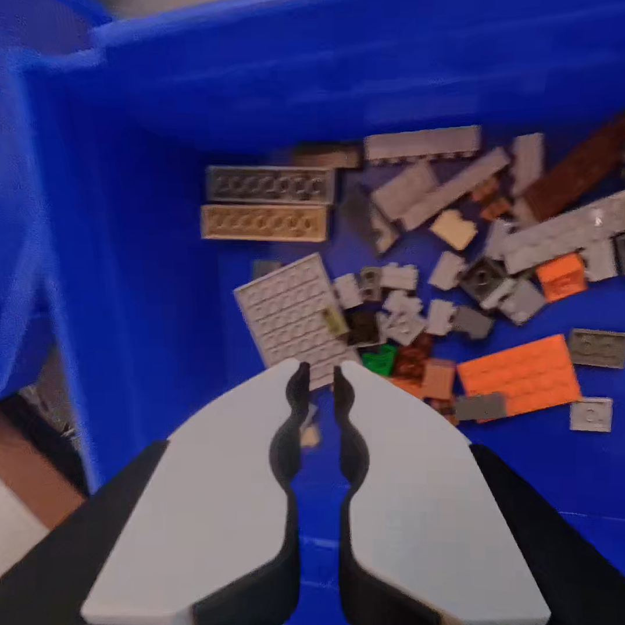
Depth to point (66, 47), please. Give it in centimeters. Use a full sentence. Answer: Point (66, 47) appears at a camera distance of 27.5cm.
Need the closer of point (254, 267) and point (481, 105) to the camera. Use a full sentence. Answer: Out of point (254, 267) and point (481, 105), closest to the camera is point (481, 105).
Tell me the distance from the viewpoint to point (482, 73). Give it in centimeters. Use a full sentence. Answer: In camera coordinates, point (482, 73) has a depth of 17.3cm.
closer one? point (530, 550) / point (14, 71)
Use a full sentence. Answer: Weighing point (530, 550) against point (14, 71) for camera distance, the nearer is point (530, 550).
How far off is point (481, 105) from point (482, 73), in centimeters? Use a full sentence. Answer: The 3D distance between point (482, 73) and point (481, 105) comes to 2.5cm.
